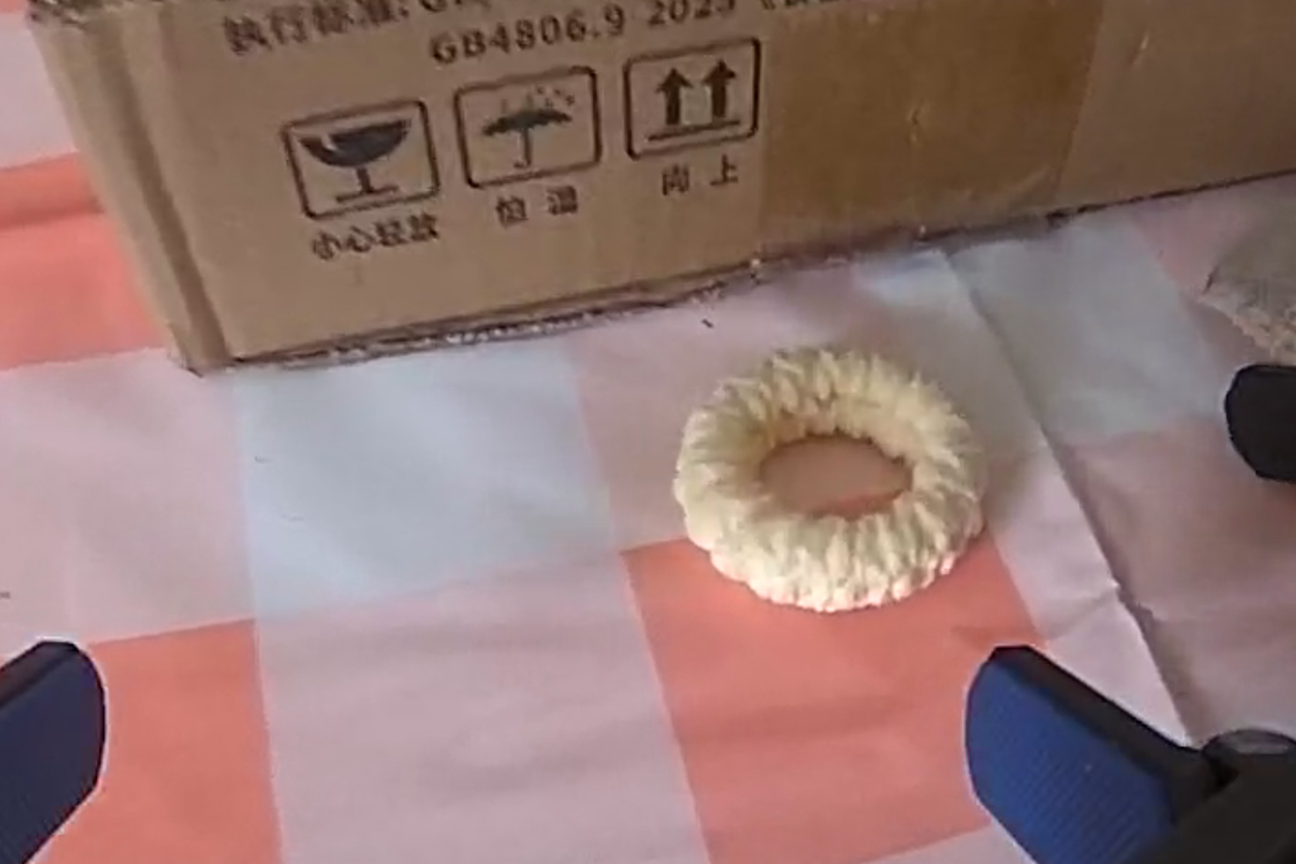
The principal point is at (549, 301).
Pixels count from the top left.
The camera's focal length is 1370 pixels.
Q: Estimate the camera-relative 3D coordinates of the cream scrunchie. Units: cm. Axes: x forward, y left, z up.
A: (18.3, -3.5, -3.1)
